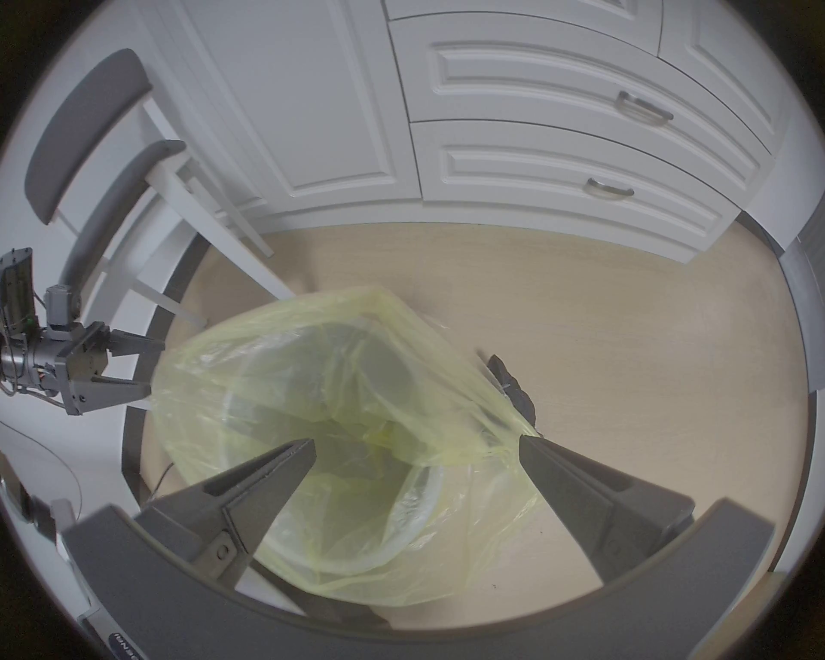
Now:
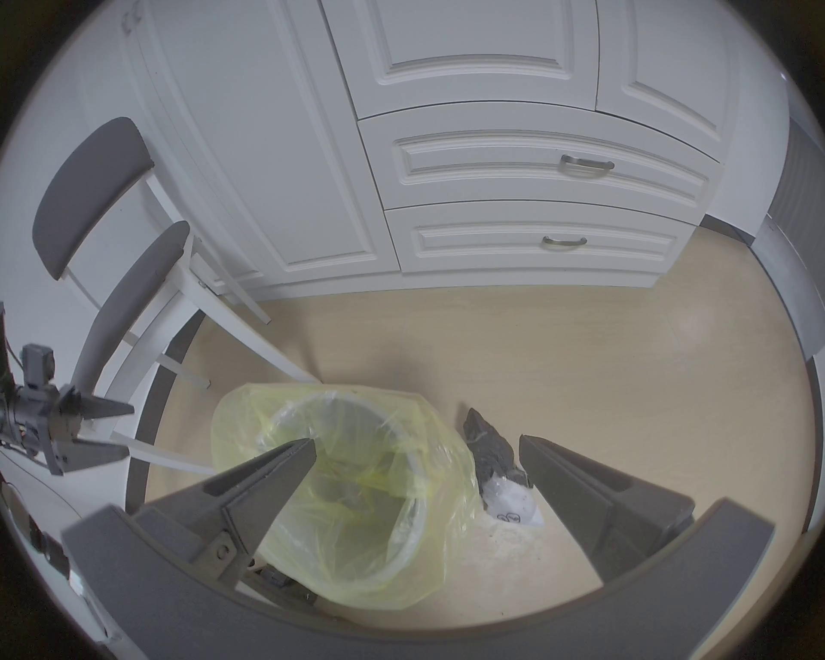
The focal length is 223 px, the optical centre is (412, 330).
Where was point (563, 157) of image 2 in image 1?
[622, 94]
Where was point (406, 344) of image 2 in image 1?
[422, 281]
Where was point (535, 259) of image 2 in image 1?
[575, 203]
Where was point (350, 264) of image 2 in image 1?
[365, 188]
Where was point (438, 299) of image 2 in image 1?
[461, 236]
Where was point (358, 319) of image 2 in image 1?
[369, 252]
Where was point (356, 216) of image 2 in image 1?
[376, 129]
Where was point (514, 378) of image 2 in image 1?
[539, 330]
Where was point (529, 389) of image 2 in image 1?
[555, 345]
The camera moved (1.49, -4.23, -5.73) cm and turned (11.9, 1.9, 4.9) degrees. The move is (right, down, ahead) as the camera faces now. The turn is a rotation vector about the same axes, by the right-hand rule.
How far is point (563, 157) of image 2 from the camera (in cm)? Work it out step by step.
Match in image 1: (622, 94)
Lens distortion: too large to triangulate
Depth by eye ≈ 28.3 cm
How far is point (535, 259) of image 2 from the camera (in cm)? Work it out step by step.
Match in image 1: (575, 203)
Lens distortion: too large to triangulate
Depth by eye ≈ 49.0 cm
